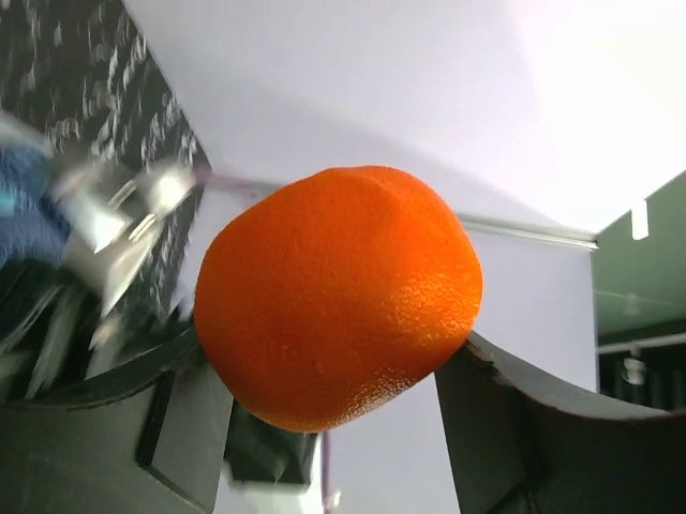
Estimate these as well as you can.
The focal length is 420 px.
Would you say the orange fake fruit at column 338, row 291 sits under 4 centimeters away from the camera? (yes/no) No
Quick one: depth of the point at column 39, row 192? 33.3 centimeters
